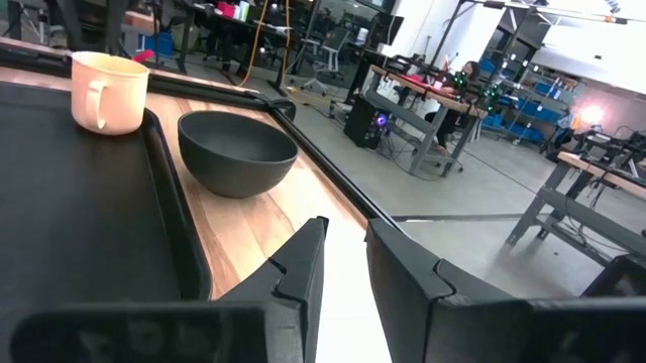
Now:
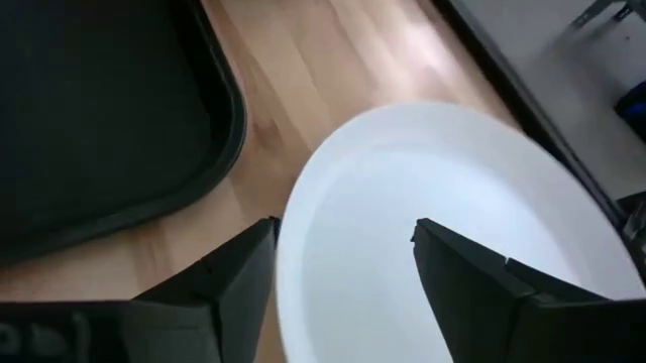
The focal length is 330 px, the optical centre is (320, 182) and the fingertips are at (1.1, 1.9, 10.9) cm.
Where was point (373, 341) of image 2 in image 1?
out of view
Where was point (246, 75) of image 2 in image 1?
[216, 262]
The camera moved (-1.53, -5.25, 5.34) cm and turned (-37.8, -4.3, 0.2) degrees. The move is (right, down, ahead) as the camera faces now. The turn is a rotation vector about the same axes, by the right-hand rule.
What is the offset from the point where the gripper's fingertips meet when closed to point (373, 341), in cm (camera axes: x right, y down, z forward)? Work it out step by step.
In image 1: out of view, so can't triangulate
Depth by eye ≈ 18.5 cm
Right of the camera = (x - centre x) * depth / focal length = (373 - 320) * 18.5 / 330 = 3.0 cm
Down from the camera = (y - centre y) * depth / focal length = (341 - 182) * 18.5 / 330 = 8.9 cm
From the fingertips = (right, down, depth) - fingertips = (3.0, 8.9, 18.5) - (1.1, 1.9, 10.9) = (1.9, 7.0, 7.6) cm
Would the fingertips close on that exact spot? no
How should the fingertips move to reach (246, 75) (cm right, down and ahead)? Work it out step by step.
In image 1: (216, 262)
Lens distortion: small
With the camera's turn undone = (216, 262) rotated by (37.8, 4.3, -0.2) degrees = (238, 35)
Parallax in y = 35 - 75 = -40 px
Pixels from centre = 35 - 182 = -147 px
Depth = (focal length * move down - pixels from centre * move ahead) / parallax = (330 * (-5.25) - (-147) * 5.34) / (-40) = (-1732.5 - (-784.98)) / (-40) = -947.52 / (-40) = 23.7 cm
Right of the camera = (x - centre x) * depth / focal length = (246 - 320) * 23.7 / 330 = -5.3 cm
Down from the camera = (y - centre y) * depth / focal length = (75 - 182) * 23.7 / 330 = -7.7 cm
From the fingertips = (right, down, depth) - fingertips = (-5.3, -7.7, 23.7) - (1.1, 1.9, 10.9) = (-6.4, -9.6, 12.8) cm
Would the fingertips close on that exact spot? no
